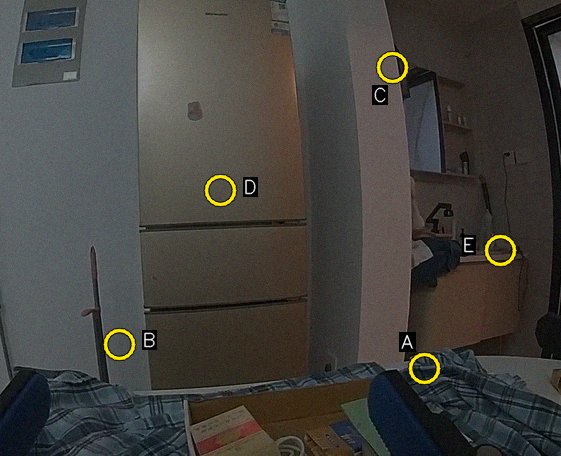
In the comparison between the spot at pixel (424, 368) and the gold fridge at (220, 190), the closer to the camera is the spot at pixel (424, 368).
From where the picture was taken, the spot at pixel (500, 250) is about 1.8 meters away.
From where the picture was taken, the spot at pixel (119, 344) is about 1.5 meters away.
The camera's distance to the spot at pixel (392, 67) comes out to 1.5 meters.
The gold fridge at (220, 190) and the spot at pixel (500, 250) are 1.6 meters apart.
